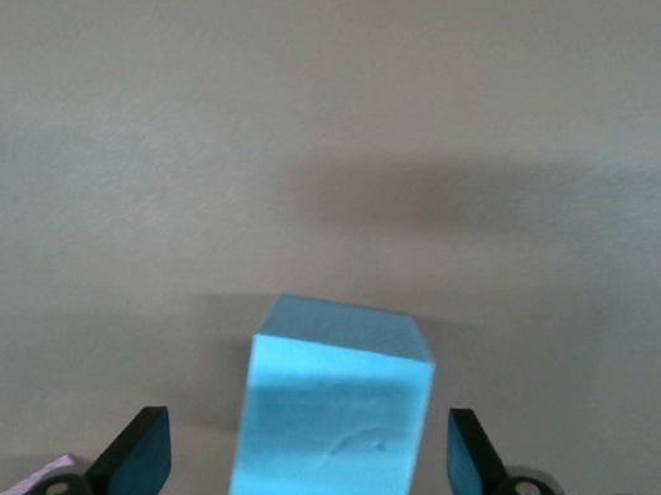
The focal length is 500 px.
> Starting from the current fingertip position, how should the arm move in the gripper frame to reach the blue block in inches?
Right 0.4 inches / up 0.7 inches / forward 0.1 inches.
